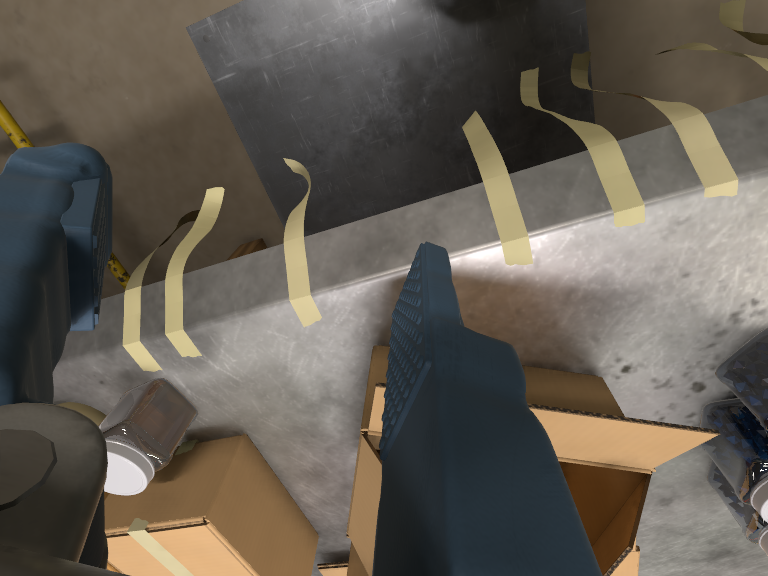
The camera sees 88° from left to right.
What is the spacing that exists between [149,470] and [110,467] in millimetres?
36

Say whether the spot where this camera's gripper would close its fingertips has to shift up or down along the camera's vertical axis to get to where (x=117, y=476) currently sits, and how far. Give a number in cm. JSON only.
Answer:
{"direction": "down", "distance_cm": 19.9}

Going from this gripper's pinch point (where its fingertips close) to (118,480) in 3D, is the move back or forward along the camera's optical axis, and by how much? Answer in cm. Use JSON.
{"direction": "forward", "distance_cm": 27.2}

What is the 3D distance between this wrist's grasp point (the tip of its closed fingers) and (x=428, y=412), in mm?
79

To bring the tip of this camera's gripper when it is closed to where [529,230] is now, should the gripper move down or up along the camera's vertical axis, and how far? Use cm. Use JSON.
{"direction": "up", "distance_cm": 4.8}

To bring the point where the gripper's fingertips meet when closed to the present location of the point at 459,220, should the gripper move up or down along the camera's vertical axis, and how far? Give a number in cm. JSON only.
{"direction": "up", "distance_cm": 6.1}

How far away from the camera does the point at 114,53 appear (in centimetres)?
108.5

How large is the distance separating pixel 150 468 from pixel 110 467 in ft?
0.119

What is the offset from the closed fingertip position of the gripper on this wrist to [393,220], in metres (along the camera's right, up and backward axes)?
(0.002, 0.064, -0.254)

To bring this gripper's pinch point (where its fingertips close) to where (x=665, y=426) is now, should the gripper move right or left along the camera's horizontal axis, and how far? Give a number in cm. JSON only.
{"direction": "right", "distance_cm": 18.4}

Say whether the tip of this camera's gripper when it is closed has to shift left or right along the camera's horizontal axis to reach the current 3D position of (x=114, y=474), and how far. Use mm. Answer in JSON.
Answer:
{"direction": "left", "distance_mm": 286}

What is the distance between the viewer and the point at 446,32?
100.8 cm

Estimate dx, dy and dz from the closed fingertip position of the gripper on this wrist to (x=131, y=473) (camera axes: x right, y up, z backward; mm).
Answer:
(-267, -194, -264)

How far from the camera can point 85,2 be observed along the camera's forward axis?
1.030 m

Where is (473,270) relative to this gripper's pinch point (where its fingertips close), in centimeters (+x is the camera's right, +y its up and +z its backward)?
(7.7, 1.3, -23.1)

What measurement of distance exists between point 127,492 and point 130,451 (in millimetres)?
61

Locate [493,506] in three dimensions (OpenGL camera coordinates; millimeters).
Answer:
(14, -28, -51)

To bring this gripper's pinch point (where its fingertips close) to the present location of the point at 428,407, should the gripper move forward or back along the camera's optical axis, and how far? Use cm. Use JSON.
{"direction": "back", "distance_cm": 7.3}

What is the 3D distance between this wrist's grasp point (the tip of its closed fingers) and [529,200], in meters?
0.264

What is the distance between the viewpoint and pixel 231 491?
0.463m
